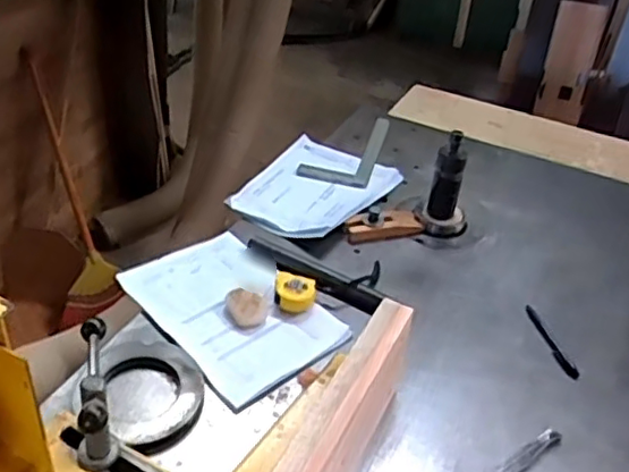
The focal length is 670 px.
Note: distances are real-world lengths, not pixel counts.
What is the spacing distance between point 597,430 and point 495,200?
54.0 cm

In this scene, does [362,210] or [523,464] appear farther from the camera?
[362,210]

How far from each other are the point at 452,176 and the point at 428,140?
1.559ft

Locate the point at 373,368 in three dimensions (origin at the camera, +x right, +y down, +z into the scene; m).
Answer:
(0.063, 0.142, 0.752)

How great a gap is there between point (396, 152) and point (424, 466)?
0.805 metres

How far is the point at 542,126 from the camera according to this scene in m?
1.708

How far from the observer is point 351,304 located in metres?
1.022

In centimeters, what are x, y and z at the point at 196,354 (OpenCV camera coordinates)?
(-15.9, 15.8, 91.9)

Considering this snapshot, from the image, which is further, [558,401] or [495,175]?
[495,175]

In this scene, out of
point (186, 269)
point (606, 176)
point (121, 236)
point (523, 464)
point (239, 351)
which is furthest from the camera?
point (121, 236)

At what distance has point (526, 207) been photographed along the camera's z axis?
1.341 metres

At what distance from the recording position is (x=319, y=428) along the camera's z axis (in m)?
0.670

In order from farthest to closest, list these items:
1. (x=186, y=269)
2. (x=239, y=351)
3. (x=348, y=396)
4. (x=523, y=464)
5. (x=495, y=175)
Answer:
(x=495, y=175) > (x=186, y=269) > (x=239, y=351) > (x=523, y=464) > (x=348, y=396)

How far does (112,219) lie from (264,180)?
1.403 metres

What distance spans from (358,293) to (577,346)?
0.340m

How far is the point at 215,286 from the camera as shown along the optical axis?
1.024 metres

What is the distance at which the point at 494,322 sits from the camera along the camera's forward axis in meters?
1.046

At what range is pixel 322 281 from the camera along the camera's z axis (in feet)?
3.402

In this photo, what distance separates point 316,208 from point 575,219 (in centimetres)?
50.6

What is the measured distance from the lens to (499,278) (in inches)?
45.17

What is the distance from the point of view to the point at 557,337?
1064mm

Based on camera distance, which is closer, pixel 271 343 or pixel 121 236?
pixel 271 343

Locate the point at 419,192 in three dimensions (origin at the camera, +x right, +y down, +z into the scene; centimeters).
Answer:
(21.2, -9.0, 137.0)
